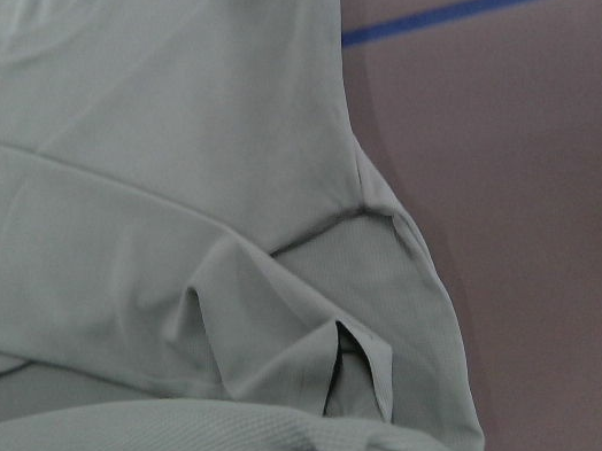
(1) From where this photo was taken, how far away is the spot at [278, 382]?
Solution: Roughly 357 millimeters from the viewpoint.
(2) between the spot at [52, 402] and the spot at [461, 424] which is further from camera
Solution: The spot at [52, 402] is further away.
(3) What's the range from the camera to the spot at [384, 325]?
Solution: It's 338 millimeters away.
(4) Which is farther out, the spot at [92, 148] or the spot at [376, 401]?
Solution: Probably the spot at [92, 148].
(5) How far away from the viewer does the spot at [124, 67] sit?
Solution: It's about 390 millimeters away.
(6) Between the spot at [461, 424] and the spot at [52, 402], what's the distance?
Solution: ~305 millimeters
